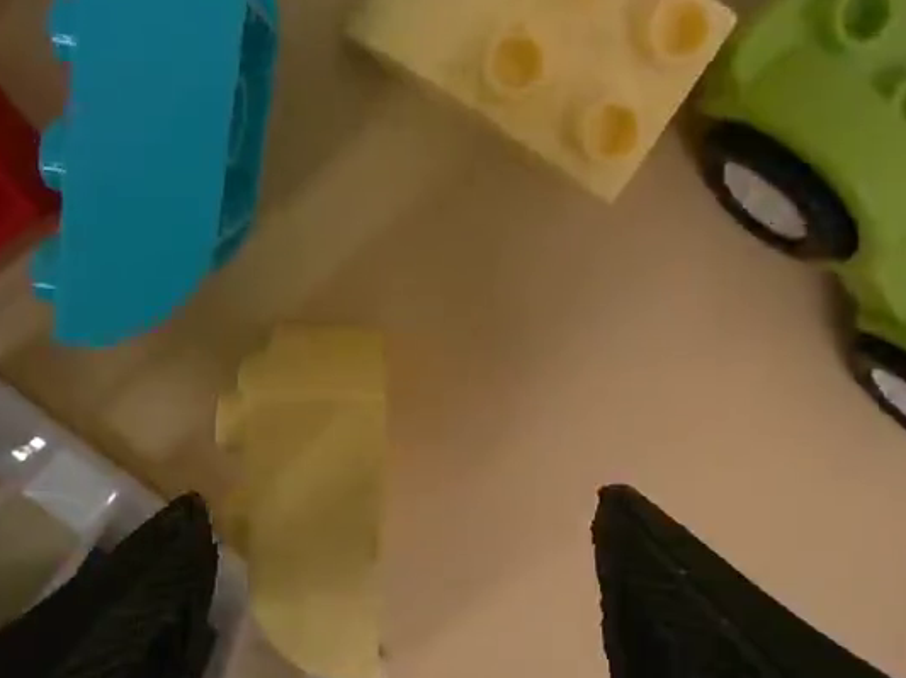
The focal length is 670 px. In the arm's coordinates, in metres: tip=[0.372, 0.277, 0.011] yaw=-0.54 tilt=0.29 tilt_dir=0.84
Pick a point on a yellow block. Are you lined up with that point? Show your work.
Yellow block: pixel (313, 508)
Where the gripper would land: (397, 436)
Gap right in the picture ≈ -0.014 m
Gap up in the picture ≈ 0.001 m
Picture right, in the arm's axes = (cos(yaw), sin(yaw)) = (cos(-0.54), sin(-0.54)) = (0.858, -0.514)
Picture up, in the arm's axes = (-sin(yaw), cos(yaw)) = (0.514, 0.858)
Move = gap right × picture right + gap up × picture up = -0.014 × (0.858, -0.514) + 0.001 × (0.514, 0.858) = (-0.011, 0.008) m
Target = tip + move = (0.372, 0.277) + (-0.011, 0.008) = (0.361, 0.285) m
Length of the move = √((-0.011)² + 0.008²) = 0.014 m
Lined up (within 0.02 m)? 0.014 < 0.02, so yes
